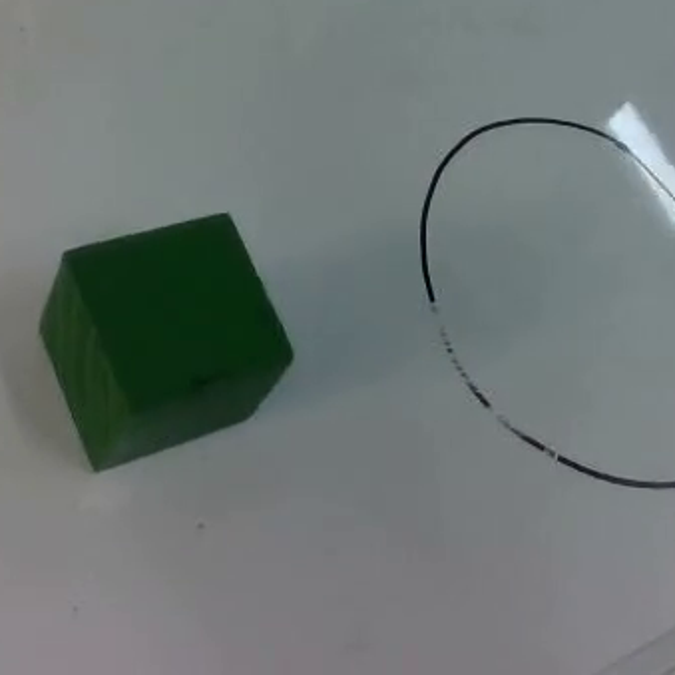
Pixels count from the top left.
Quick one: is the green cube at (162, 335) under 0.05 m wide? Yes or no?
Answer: no
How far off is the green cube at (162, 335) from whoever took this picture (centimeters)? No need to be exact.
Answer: Looks like 32 cm.
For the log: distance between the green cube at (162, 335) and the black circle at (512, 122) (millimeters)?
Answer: Straight line: 220 mm.
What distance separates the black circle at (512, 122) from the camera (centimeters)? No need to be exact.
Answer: Roughly 50 cm.
